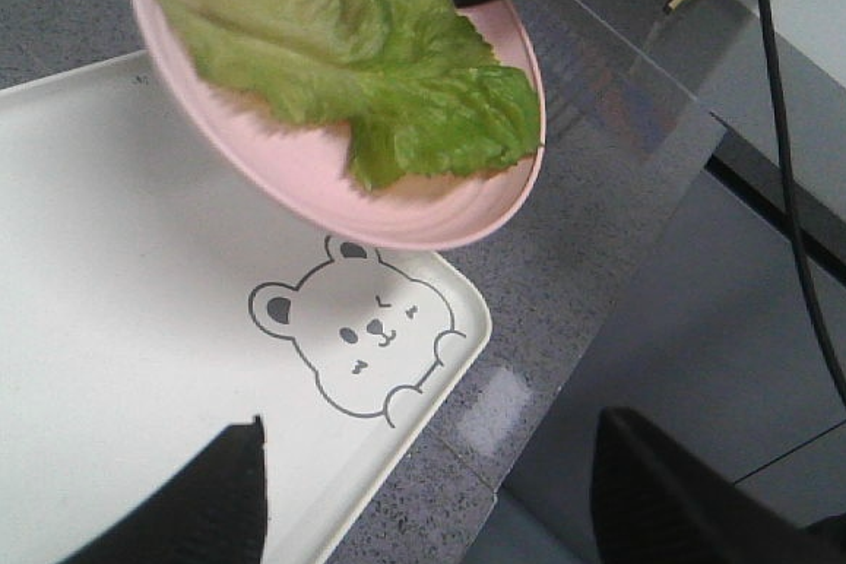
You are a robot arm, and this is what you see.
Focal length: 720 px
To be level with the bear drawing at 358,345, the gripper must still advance 23cm.
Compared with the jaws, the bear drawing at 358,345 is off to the left.
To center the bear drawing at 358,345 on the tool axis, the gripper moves 3cm left and 9cm down.
